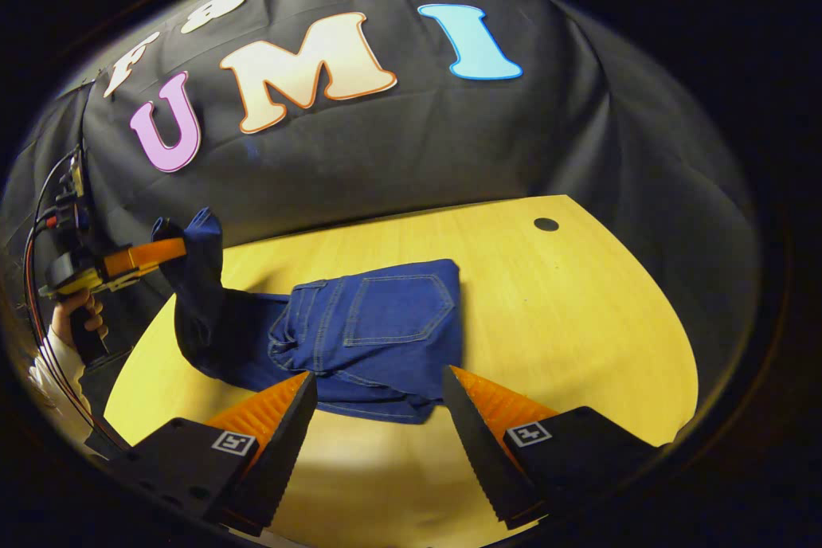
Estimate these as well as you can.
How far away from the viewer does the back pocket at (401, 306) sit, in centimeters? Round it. 31cm
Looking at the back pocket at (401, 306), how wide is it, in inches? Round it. 5in
